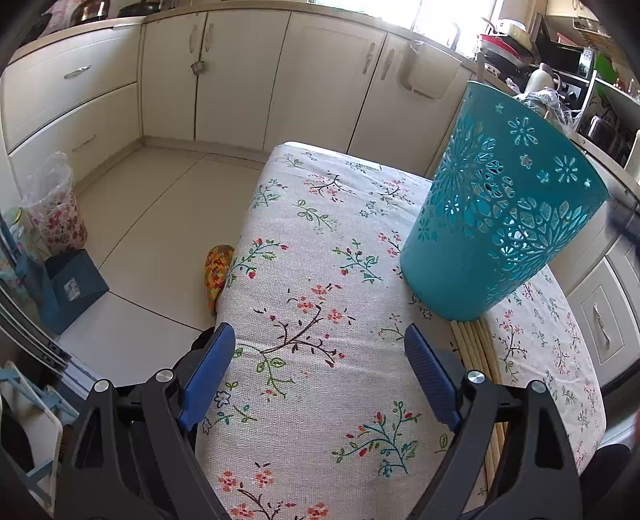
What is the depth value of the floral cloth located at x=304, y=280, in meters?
0.167 meters
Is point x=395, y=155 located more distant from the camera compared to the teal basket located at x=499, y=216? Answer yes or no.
yes
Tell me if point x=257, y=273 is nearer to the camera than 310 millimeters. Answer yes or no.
yes
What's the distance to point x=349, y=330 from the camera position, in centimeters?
15.0 centimeters
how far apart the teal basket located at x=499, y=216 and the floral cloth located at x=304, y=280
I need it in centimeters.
13.2 centimeters
